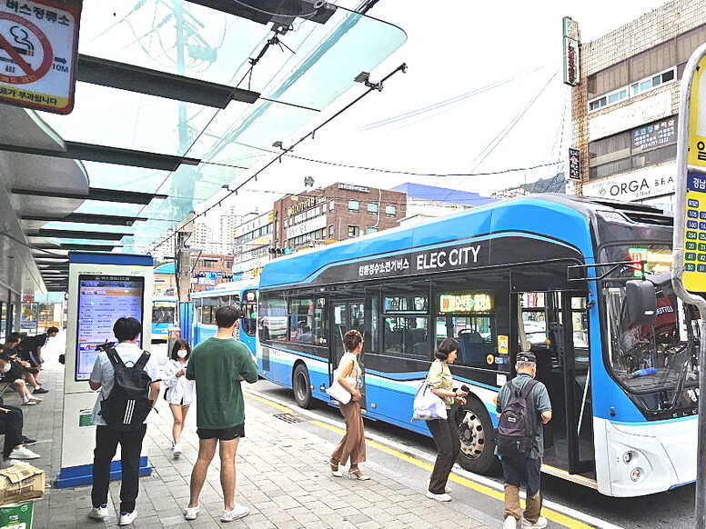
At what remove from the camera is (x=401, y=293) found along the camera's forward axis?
8.05 meters

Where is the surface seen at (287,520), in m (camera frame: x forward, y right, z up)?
(4.81, -0.60, -2.31)

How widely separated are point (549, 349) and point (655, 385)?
1076mm

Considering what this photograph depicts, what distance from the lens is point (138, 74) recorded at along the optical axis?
4.48 m

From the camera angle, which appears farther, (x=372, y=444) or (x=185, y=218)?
(x=185, y=218)

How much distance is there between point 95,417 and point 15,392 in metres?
10.1

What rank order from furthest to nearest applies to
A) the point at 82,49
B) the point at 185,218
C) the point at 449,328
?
1. the point at 185,218
2. the point at 449,328
3. the point at 82,49

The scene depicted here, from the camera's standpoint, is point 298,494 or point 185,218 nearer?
point 298,494

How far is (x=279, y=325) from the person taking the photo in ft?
40.3

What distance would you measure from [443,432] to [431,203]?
185 ft

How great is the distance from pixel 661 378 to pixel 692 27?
24.3 meters

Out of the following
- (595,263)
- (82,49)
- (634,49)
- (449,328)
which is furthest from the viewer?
(634,49)

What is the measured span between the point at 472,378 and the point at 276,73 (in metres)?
4.19

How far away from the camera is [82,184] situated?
23.9 feet

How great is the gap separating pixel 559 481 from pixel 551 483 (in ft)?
0.38

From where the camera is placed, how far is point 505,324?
613cm

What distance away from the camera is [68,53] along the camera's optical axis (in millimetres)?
3370

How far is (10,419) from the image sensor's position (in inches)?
272

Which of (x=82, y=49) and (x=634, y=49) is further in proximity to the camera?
(x=634, y=49)

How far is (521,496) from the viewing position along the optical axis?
5735 mm

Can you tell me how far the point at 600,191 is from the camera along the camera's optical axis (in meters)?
26.2

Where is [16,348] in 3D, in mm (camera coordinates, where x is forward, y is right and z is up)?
(12608, -7964, -1994)

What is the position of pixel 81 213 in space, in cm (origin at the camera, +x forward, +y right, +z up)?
(945, -482, 91)
